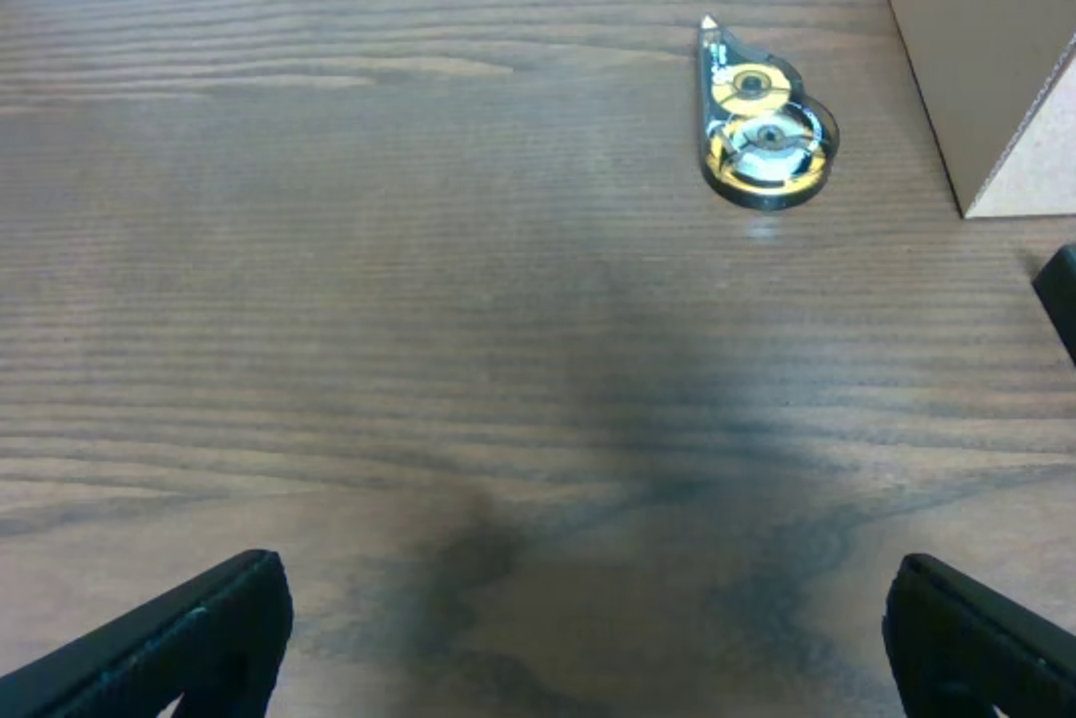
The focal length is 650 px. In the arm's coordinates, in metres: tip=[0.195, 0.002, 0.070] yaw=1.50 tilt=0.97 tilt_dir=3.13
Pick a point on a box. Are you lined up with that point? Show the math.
Box: pixel (1068, 79)
Spot straight below the gripper: (604, 646)
Gap right in the picture ≈ 0.124 m
Gap up in the picture ≈ 0.128 m
Picture right, in the arm's axes = (cos(yaw), sin(yaw)) = (cos(1.50), sin(1.50)) = (0.071, 0.997)
Picture up, in the arm's axes = (-sin(yaw), cos(yaw)) = (-0.997, 0.071)
Move = gap right × picture right + gap up × picture up = 0.124 × (0.071, 0.997) + 0.128 × (-0.997, 0.071) = (-0.119, 0.133) m
Target = tip + move = (0.195, 0.002) + (-0.119, 0.133) = (0.076, 0.135) m
Distance to move = √((-0.119)² + 0.133²) = 0.178 m
Lined up (within 0.02 m)? 0.178 ≥ 0.02, so no
